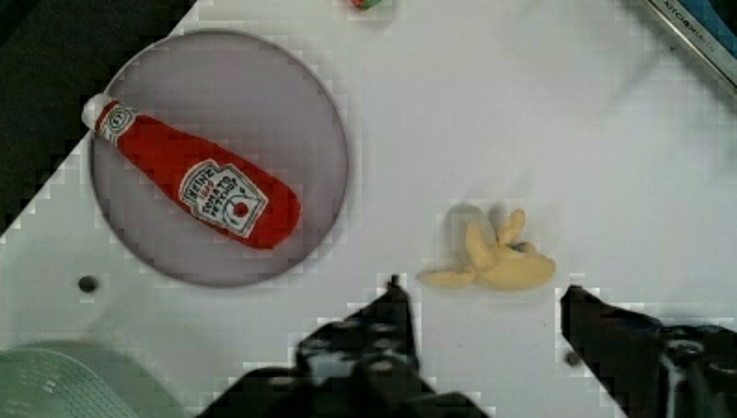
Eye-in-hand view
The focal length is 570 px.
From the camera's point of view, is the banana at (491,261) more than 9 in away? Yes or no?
Yes
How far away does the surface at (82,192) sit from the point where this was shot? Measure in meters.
0.568 m
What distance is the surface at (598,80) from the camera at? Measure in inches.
22.8 in
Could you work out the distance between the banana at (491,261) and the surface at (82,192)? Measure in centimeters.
40.5 cm
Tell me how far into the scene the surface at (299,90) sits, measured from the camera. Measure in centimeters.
57.6 cm
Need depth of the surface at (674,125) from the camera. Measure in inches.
22.8 in
